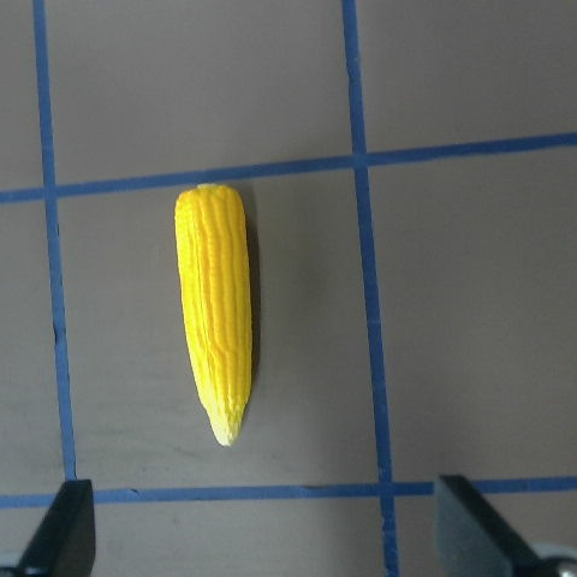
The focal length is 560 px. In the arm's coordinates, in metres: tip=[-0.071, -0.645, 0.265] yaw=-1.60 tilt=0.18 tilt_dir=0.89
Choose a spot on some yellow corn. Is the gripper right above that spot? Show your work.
Yellow corn: at (210, 241)
Spot straight below the gripper: (282, 367)
Gap right in the picture ≈ -0.048 m
Gap up in the picture ≈ 0.093 m
Picture right, in the arm's axes = (cos(yaw), sin(yaw)) = (cos(-1.60), sin(-1.60)) = (-0.029, -1.000)
Picture up, in the arm's axes = (-sin(yaw), cos(yaw)) = (1.000, -0.029)
Move = gap right × picture right + gap up × picture up = -0.048 × (-0.029, -1.000) + 0.093 × (1.000, -0.029) = (0.094, 0.045) m
Goal = tip + move = (-0.071, -0.645) + (0.094, 0.045) = (0.023, -0.600) m
Length of the move = √(0.094² + 0.045²) = 0.104 m
Lined up (within 0.02 m)? 0.104 ≥ 0.02, so no
